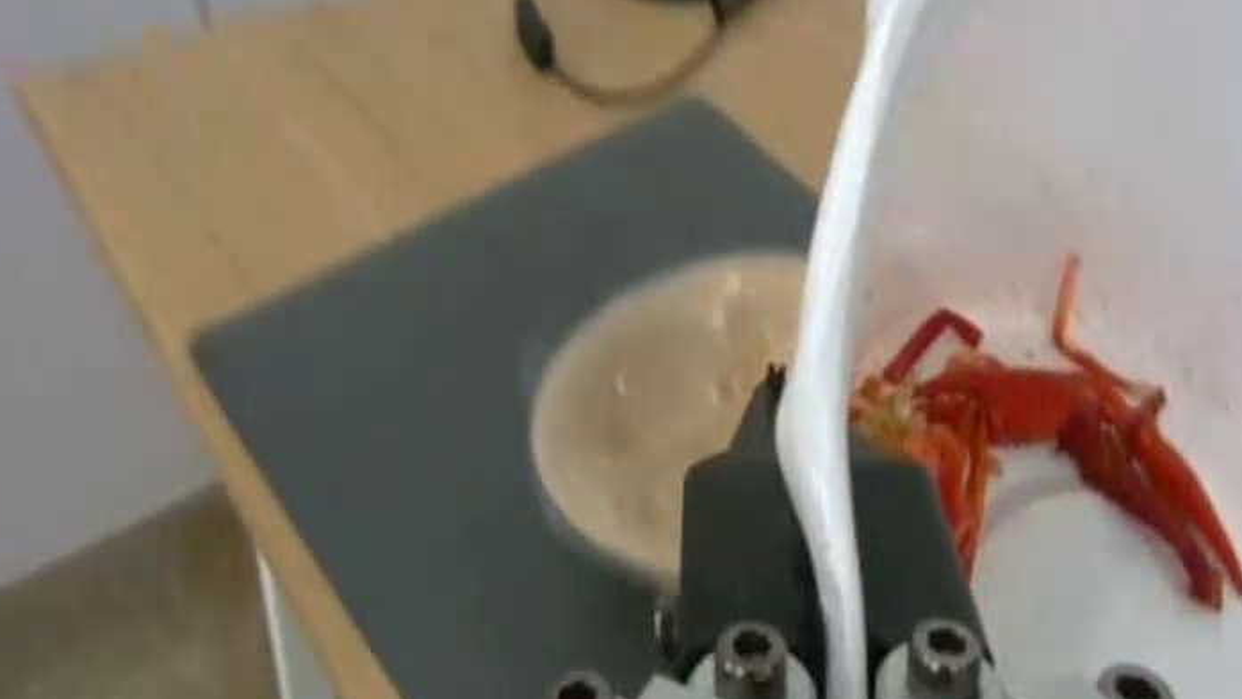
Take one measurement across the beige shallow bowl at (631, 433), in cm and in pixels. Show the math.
Real size ≈ 15.5 cm
Edge pixels: (580, 535), (722, 257)
Apparent size = sqrt((722 - 580)^2 + (535 - 257)^2) = 312 px
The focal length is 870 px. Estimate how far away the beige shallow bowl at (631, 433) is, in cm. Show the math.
Distance from the camera = focal length * real size / apparent size = 870 * 15.5 / 312 = 43.2 cm
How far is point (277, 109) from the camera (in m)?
0.59
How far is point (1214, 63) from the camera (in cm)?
20.1
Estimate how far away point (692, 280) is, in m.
0.45
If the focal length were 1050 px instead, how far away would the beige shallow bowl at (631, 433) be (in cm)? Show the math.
Distance from the camera = focal length * real size / apparent size = 1050 * 15.5 / 312 = 52.2 cm
